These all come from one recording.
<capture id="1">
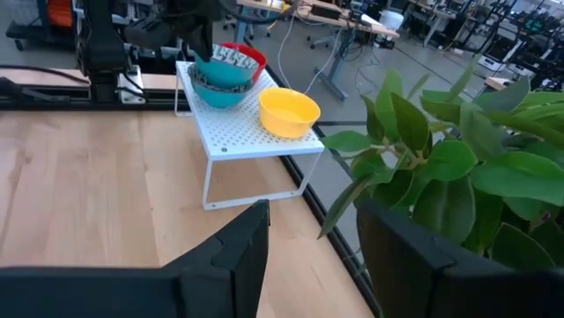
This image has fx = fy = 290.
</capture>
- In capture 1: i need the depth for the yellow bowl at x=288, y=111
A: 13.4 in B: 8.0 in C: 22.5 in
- C
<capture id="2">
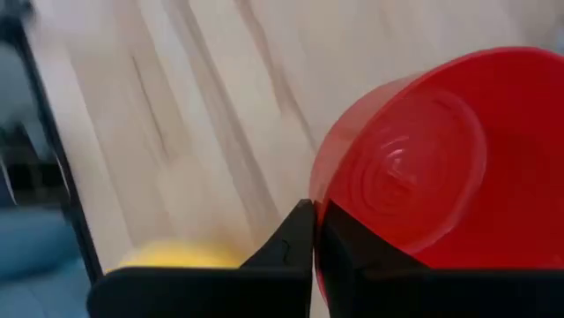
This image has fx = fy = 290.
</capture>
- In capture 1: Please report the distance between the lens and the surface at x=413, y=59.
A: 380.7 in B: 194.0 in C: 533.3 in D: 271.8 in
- B
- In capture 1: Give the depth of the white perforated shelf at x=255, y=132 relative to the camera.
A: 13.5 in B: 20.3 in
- B
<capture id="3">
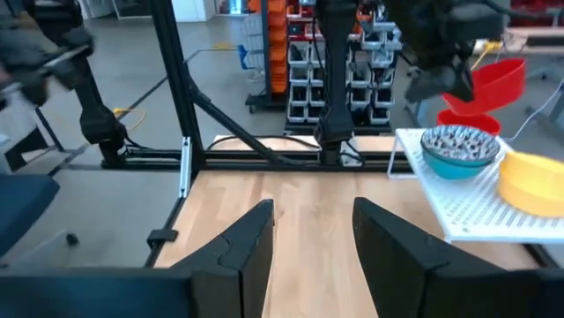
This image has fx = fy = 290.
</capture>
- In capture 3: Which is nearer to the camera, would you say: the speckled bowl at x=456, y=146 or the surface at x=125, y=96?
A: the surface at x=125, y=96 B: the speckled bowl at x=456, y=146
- B
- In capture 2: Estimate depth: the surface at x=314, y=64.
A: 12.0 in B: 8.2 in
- B
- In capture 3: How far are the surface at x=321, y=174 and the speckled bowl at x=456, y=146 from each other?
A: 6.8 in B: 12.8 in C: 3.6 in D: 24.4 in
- B
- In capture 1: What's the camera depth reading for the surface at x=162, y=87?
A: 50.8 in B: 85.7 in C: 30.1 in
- C
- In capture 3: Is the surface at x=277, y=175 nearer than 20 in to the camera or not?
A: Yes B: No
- B
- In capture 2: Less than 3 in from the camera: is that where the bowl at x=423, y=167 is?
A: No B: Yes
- A
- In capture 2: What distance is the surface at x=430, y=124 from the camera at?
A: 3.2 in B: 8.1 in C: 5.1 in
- C
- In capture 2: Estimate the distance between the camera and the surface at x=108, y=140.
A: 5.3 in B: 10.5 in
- B
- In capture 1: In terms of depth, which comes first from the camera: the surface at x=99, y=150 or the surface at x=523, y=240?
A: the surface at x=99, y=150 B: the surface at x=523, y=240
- B
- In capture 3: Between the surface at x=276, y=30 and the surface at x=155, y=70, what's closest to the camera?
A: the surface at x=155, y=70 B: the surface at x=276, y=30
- B
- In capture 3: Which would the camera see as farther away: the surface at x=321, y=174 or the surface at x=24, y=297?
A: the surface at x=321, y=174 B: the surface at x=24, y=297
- A
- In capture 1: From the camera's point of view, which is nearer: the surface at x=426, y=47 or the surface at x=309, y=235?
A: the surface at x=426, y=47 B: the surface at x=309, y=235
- B
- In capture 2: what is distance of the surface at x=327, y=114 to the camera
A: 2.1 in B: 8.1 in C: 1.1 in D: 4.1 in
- B
